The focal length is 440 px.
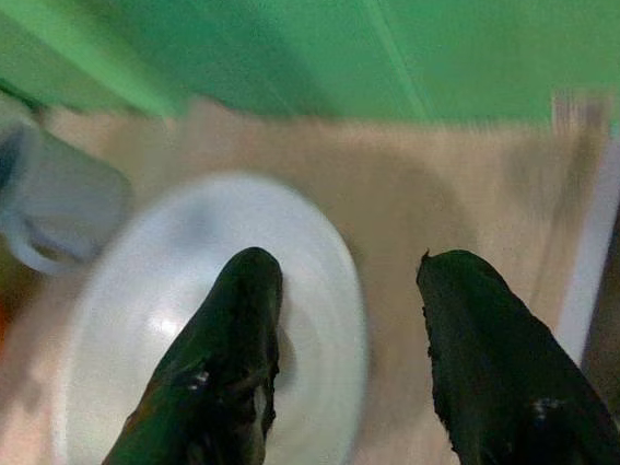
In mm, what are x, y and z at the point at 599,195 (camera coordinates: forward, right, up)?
(182, 121, 16)

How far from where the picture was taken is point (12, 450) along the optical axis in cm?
31.0

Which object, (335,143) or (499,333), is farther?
(335,143)

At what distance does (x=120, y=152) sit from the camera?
36.8cm

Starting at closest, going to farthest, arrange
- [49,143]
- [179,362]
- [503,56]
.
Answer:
[179,362] < [503,56] < [49,143]

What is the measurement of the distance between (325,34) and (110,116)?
0.271m

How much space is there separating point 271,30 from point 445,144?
0.098 meters

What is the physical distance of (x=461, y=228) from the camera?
20.0cm

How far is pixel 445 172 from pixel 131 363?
0.201m

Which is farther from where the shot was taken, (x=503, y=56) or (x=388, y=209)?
(x=388, y=209)

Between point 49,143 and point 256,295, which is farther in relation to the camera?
point 49,143

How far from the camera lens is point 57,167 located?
0.997 feet

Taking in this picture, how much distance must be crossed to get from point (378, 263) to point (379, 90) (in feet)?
0.284

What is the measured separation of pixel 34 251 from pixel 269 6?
21.6 centimetres

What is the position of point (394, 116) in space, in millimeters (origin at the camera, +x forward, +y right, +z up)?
(242, 46, 63)

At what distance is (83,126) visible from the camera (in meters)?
0.412

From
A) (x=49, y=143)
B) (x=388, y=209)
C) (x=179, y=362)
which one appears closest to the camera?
(x=179, y=362)

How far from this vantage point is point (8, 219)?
273 millimetres

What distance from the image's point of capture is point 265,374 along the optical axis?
7.4 cm

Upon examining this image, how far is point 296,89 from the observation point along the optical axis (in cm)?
24.6

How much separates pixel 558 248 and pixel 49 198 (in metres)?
0.298

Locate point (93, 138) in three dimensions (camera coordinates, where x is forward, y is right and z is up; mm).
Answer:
(398, -192, 83)

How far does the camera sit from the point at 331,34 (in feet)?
0.625
